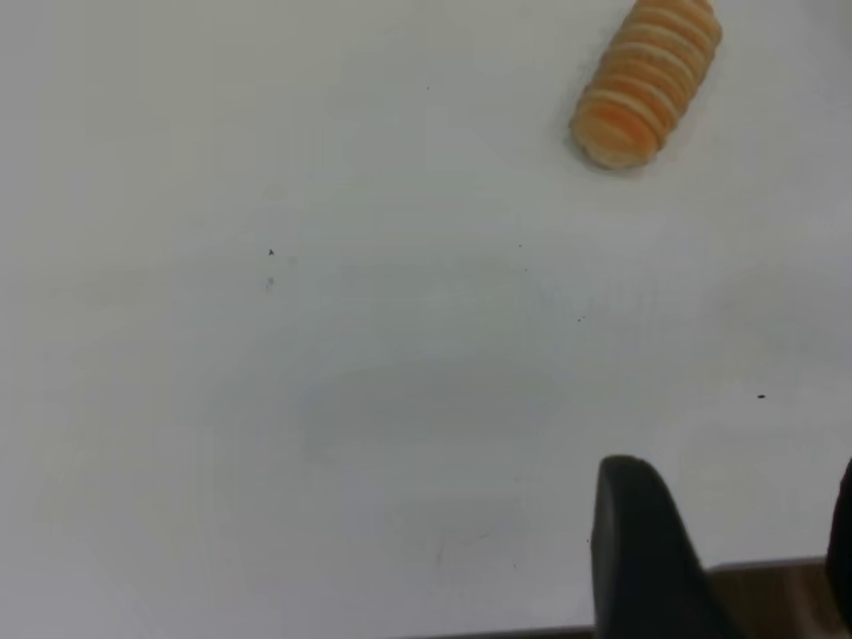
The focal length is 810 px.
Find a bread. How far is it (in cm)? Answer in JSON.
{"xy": [647, 79], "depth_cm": 50.7}
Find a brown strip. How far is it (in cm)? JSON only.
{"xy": [787, 599], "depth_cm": 41.3}
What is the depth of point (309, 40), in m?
0.586
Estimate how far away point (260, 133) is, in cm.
55.1
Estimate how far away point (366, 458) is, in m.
0.448
